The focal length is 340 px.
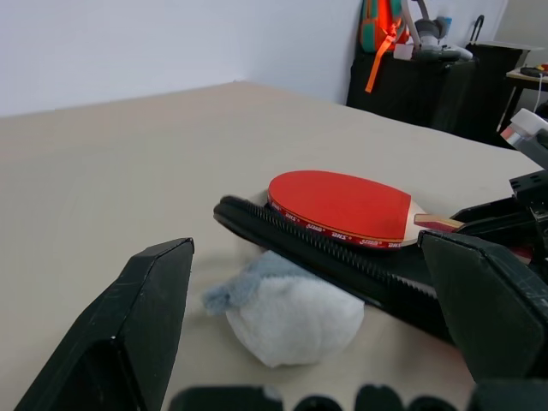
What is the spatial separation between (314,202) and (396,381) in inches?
6.32

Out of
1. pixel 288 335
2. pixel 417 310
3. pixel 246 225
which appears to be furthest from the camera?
pixel 288 335

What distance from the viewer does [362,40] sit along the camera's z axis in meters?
1.201

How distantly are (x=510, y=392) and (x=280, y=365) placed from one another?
17.0 centimetres

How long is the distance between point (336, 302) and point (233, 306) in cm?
5.3

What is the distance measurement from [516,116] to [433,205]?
173mm

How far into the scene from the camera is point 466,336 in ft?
0.267

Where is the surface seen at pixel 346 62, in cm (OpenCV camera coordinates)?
(26.1, -53.4, 124.0)

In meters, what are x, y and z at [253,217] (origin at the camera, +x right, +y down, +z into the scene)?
(-0.009, 0.004, 0.132)

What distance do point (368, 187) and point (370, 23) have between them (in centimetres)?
102.6

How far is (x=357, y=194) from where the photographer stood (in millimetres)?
335

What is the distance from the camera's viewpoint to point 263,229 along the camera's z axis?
13.0 cm

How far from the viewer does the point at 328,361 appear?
0.207 meters

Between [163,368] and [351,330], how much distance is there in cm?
12.7

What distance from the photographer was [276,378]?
0.639 feet

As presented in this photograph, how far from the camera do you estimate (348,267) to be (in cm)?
11.8

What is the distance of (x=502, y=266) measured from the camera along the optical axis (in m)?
0.071

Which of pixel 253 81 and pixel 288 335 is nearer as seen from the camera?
pixel 288 335

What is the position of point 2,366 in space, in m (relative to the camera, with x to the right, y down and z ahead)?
(-0.154, 0.090, 0.188)

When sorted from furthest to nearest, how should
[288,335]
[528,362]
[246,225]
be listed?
[288,335] → [246,225] → [528,362]

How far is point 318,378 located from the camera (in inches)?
7.79

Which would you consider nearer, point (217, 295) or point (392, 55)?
point (217, 295)

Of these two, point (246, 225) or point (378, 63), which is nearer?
point (246, 225)
